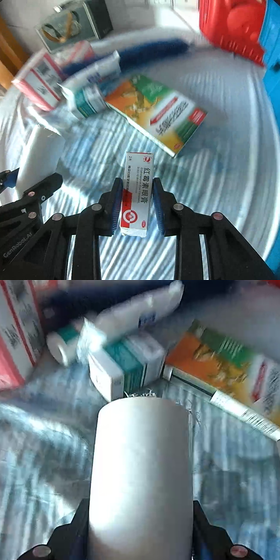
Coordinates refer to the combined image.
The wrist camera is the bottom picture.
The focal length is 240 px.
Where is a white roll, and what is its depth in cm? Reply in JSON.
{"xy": [140, 508], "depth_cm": 9.4}
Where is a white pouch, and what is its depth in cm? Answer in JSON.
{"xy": [138, 309], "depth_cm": 18.8}
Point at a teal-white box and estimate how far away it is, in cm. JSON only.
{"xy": [126, 367], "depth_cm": 18.6}
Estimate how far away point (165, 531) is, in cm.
9.2
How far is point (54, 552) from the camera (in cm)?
8.0
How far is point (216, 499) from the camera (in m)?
0.19
